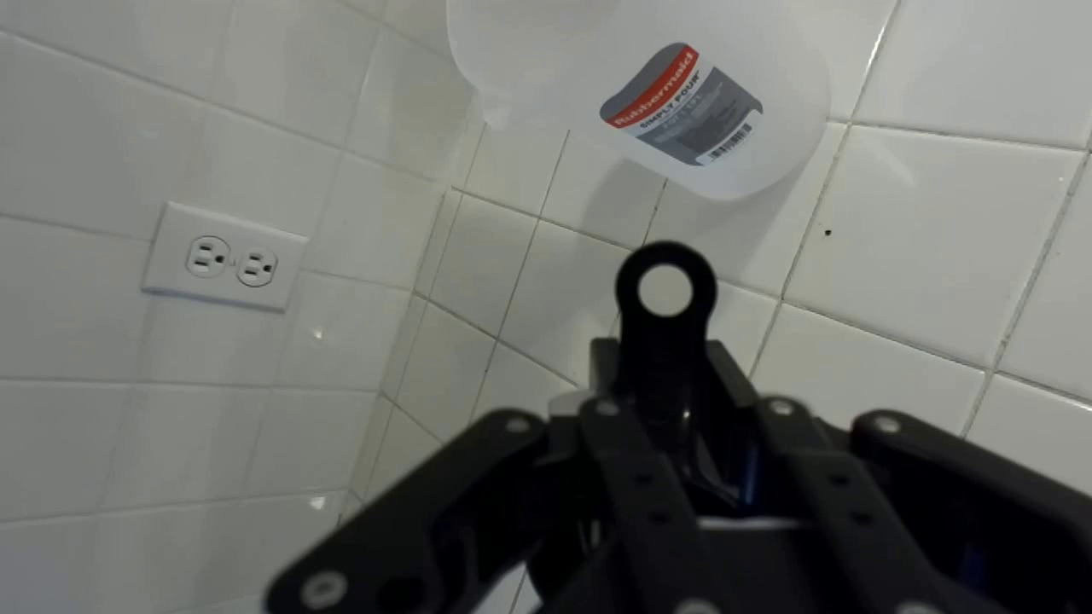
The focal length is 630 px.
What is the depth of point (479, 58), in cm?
29.0
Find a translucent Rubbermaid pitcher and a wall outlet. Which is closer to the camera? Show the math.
Translucent Rubbermaid pitcher: pixel (684, 79), depth: about 28.1 cm
Wall outlet: pixel (225, 258), depth: about 50.5 cm
Comparison: 28.1 < 50.5
Closer to the camera: translucent Rubbermaid pitcher
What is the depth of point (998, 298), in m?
0.312
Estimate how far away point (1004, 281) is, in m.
0.311
